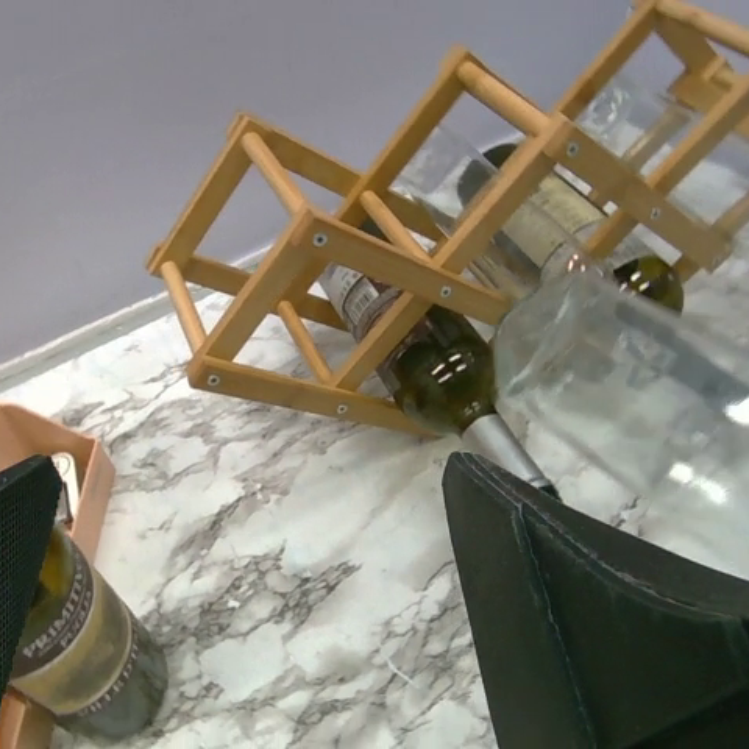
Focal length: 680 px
how far left or right do the fingers have to go to be in line with the marble
Probably 0.002 m to the right.
The wine bottle at column 642, row 272 — how far ahead of the fingertips along the approach axis?
About 0.276 m, forward only.
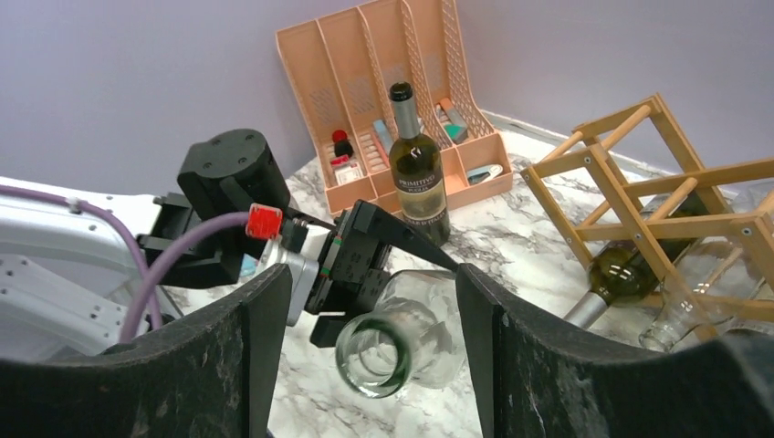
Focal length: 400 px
how far left or right do the fingers have to go to be in line with the bottle at column 414, row 152
Probably 0.040 m to the right.
The bottle at column 414, row 152 — how far ahead of the fingertips along the approach axis?
About 0.332 m, forward only.
